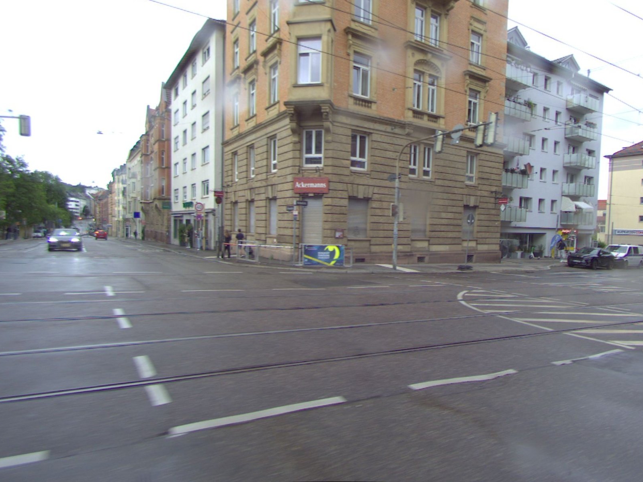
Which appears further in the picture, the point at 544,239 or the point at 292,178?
the point at 544,239

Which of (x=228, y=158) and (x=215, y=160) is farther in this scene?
(x=215, y=160)

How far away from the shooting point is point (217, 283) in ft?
34.4

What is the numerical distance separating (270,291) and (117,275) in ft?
15.9

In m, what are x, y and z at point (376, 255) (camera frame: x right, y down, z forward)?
(3.01, 0.77, 21.53)

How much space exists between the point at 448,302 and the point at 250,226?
1857 cm

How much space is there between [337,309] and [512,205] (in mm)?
31345

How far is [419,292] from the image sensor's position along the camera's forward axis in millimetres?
10318

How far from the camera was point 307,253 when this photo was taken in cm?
1777

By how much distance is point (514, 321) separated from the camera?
7.03 metres

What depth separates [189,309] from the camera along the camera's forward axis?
7212 mm

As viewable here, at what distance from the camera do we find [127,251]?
23.5 meters

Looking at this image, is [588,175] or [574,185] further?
[588,175]

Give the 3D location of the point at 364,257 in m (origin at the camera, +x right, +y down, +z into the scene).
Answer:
(2.29, 0.85, 21.03)

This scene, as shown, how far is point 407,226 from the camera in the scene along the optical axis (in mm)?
22810

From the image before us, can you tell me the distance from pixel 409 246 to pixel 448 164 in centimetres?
573

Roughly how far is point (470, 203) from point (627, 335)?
2066cm

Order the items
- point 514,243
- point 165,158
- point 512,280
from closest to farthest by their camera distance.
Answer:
point 512,280 < point 514,243 < point 165,158

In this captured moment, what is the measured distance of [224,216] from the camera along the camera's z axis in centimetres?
2939

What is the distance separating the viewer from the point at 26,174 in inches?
2484

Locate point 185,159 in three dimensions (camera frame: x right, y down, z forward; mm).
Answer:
(-13476, -7728, 39918)

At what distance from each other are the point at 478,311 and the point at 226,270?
9.07 metres

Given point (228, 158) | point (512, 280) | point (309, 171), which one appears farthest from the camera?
point (228, 158)
